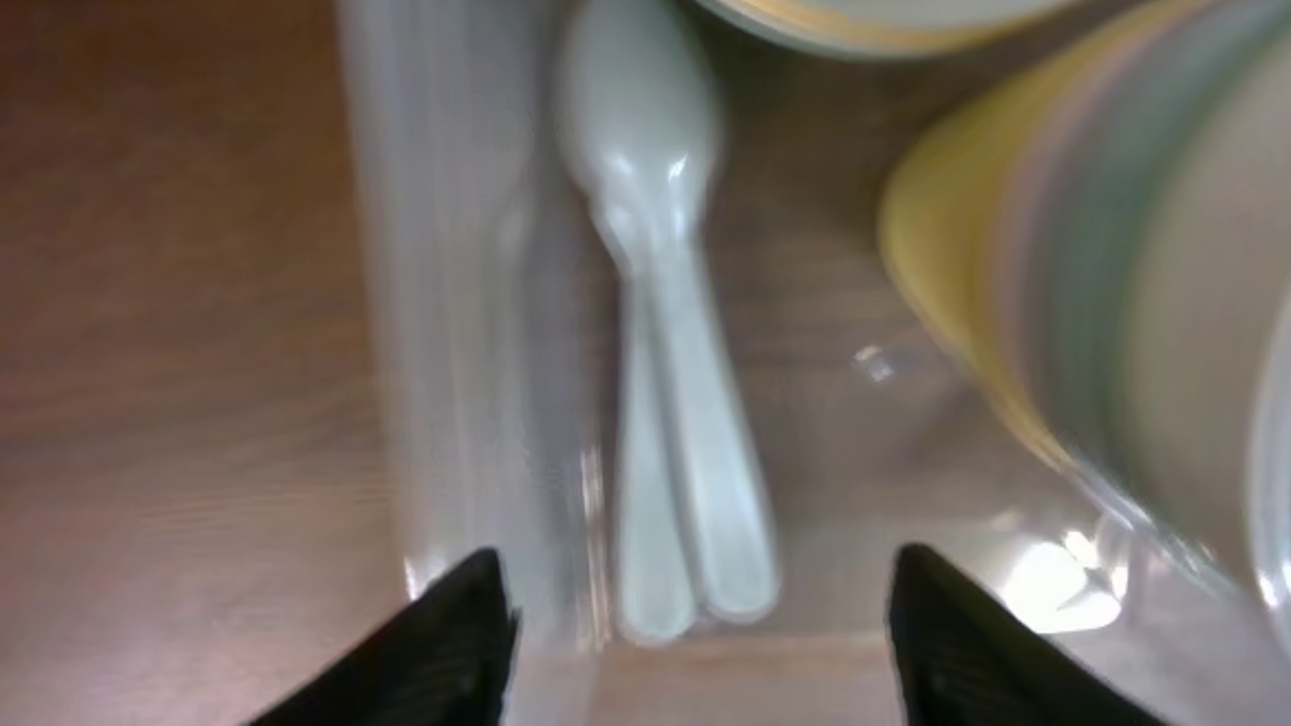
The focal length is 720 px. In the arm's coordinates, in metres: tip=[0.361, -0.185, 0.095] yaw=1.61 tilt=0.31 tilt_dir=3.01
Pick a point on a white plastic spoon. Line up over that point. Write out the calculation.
White plastic spoon: at (641, 89)
Where the gripper would land: (685, 398)
Offset right in the picture ≈ -0.012 m
Offset up in the picture ≈ 0.081 m
Picture right, in the arm's axes = (cos(yaw), sin(yaw)) = (cos(1.61), sin(1.61)) = (-0.039, 0.999)
Picture up, in the arm's axes = (-sin(yaw), cos(yaw)) = (-0.999, -0.039)
Move = offset right × picture right + offset up × picture up = -0.012 × (-0.039, 0.999) + 0.081 × (-0.999, -0.039) = (-0.080, -0.015) m
Goal = tip + move = (0.361, -0.185) + (-0.080, -0.015) = (0.281, -0.200) m
Length of the move = √((-0.080)² + (-0.015)²) = 0.081 m
Lined up before the move (within 0.02 m)? 0.081 ≥ 0.02, so no
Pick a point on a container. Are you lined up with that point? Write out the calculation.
Container: at (894, 462)
Where the gripper would land: (685, 398)
Offset right in the picture ≈ 0.060 m
Offset up in the picture ≈ -0.019 m
Picture right, in the arm's axes = (cos(yaw), sin(yaw)) = (cos(1.61), sin(1.61)) = (-0.039, 0.999)
Picture up, in the arm's axes = (-sin(yaw), cos(yaw)) = (-0.999, -0.039)
Move = offset right × picture right + offset up × picture up = 0.060 × (-0.039, 0.999) + (-0.019) × (-0.999, -0.039) = (0.017, 0.061) m
Goal = tip + move = (0.361, -0.185) + (0.017, 0.061) = (0.378, -0.124) m
Length of the move = √(0.017² + 0.061²) = 0.063 m
Lined up (within 0.02 m)? 0.063 ≥ 0.02, so no
